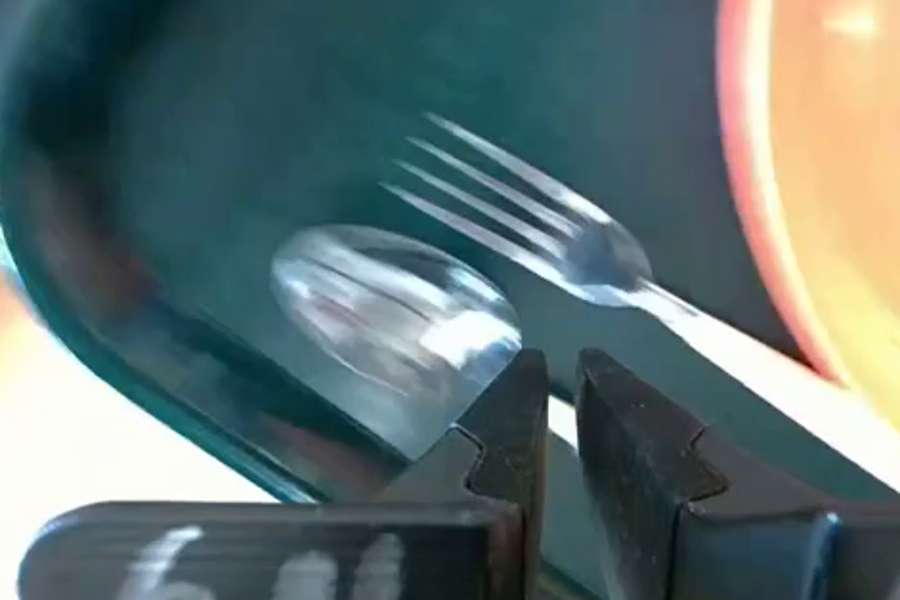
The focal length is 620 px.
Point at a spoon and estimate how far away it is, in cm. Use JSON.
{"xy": [388, 302], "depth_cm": 16.3}
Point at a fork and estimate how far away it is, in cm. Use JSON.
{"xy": [572, 245], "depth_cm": 17.1}
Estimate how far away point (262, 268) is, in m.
0.171
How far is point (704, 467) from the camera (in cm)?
6.5
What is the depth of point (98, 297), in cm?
16.2
